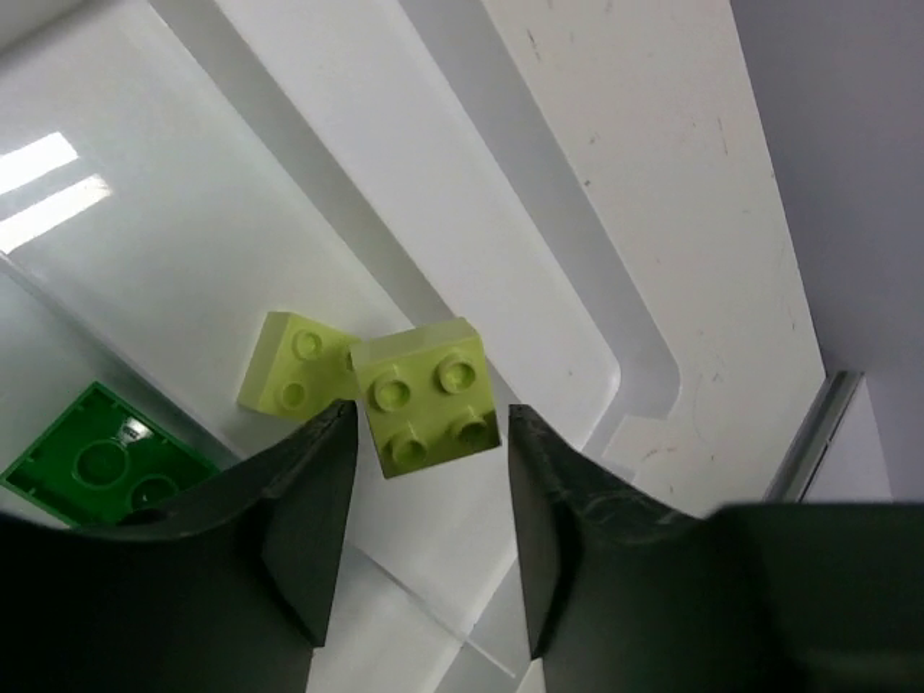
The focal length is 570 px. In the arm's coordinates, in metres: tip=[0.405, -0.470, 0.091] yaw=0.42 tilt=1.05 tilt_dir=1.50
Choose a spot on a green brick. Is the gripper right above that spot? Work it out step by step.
Green brick: pixel (425, 381)
Where the gripper would land: (430, 415)
Error right in the image ≈ -0.003 m
Error up in the image ≈ 0.009 m
Image right, in the arm's axes = (cos(yaw), sin(yaw)) = (cos(0.42), sin(0.42)) = (0.913, 0.408)
Image up, in the arm's axes = (-sin(yaw), cos(yaw)) = (-0.408, 0.913)
Move = error right × image right + error up × image up = -0.003 × (0.913, 0.408) + 0.009 × (-0.408, 0.913) = (-0.006, 0.007) m
Target = tip + move = (0.405, -0.470) + (-0.006, 0.007) = (0.399, -0.463) m
Length of the move = √((-0.006)² + 0.007²) = 0.009 m
Lined up (within 0.02 m)? 0.009 < 0.02, so yes
